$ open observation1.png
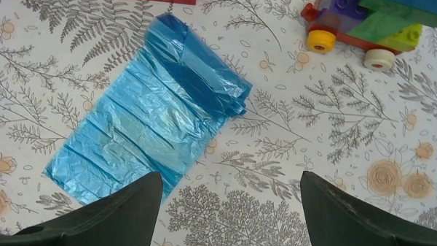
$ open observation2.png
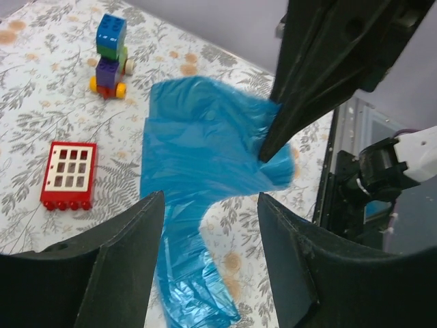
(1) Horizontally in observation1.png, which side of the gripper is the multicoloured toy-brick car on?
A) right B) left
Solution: A)
